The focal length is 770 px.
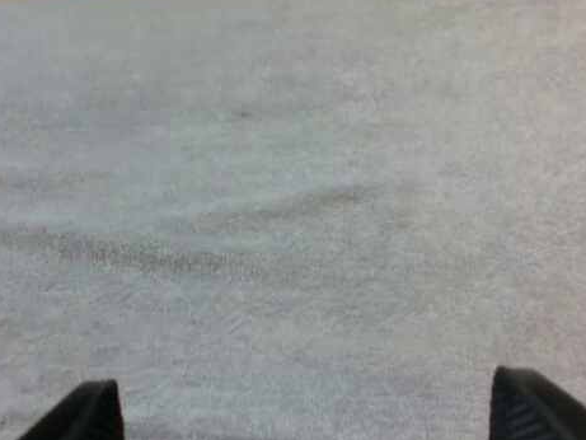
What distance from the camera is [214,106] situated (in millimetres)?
564

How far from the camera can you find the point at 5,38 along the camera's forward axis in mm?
671

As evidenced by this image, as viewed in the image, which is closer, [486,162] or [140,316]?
[140,316]

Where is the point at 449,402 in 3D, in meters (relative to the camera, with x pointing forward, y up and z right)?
(0.369, -0.087, 0.074)

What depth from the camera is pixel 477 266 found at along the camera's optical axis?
16.81 inches

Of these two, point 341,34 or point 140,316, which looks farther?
point 341,34

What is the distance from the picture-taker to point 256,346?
1.333ft

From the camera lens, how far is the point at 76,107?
58.4 centimetres

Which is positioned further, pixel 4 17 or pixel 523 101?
pixel 4 17

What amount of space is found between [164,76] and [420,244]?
10.31 inches

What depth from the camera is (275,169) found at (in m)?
0.505

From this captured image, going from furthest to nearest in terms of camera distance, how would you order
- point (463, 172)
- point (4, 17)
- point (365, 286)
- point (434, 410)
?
point (4, 17)
point (463, 172)
point (365, 286)
point (434, 410)

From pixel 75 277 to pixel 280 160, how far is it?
15.2cm

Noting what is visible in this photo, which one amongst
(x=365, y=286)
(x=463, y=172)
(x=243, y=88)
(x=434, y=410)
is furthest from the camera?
(x=243, y=88)

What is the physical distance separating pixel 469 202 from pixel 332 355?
0.436 feet

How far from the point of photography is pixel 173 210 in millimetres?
490

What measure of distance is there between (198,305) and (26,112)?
25.3 centimetres

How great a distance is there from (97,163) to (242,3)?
0.210m

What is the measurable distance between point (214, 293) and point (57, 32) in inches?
13.56

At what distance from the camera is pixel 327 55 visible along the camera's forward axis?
59.0 centimetres

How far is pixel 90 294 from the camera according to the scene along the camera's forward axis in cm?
44.8

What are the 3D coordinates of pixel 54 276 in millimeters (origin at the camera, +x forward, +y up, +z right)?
(462, -34, -144)

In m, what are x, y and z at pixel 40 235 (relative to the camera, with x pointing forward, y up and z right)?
(0.488, -0.010, -0.161)
